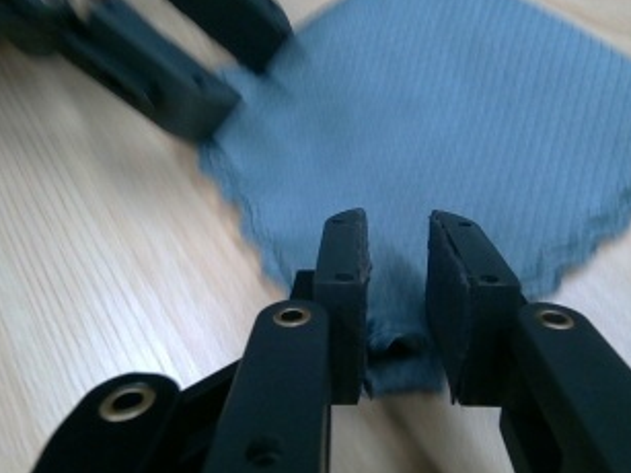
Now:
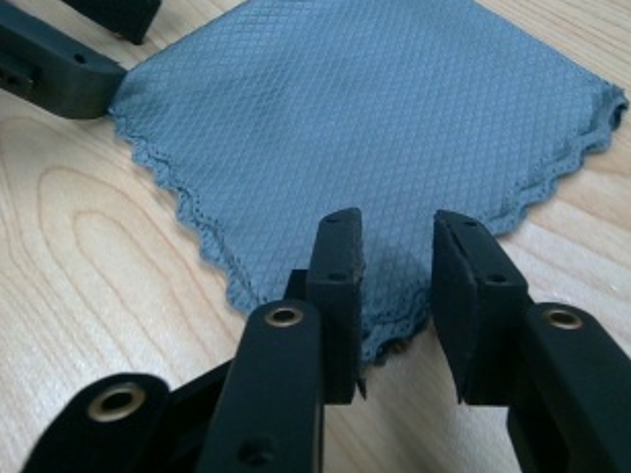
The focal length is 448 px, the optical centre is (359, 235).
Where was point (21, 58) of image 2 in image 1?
moved
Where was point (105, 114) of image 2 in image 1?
moved
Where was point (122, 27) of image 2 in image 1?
moved
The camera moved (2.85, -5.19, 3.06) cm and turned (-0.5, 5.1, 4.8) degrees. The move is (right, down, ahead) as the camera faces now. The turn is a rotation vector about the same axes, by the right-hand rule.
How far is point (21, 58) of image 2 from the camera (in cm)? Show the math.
In image 1: it moved, so can't triangulate
Estimated depth: about 11.6 cm
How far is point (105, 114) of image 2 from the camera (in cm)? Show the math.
In image 1: it moved, so can't triangulate
Estimated depth: about 14.1 cm
